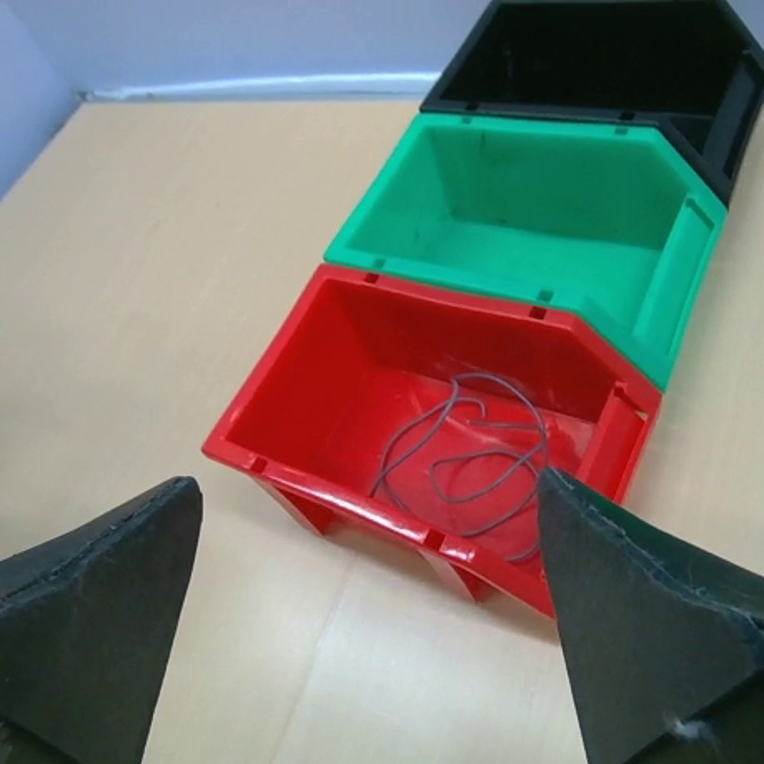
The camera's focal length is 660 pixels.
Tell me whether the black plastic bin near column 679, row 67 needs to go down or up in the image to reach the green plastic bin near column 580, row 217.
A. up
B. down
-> B
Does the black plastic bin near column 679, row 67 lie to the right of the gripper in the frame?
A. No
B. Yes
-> B
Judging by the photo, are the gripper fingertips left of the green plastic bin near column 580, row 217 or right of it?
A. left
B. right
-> A
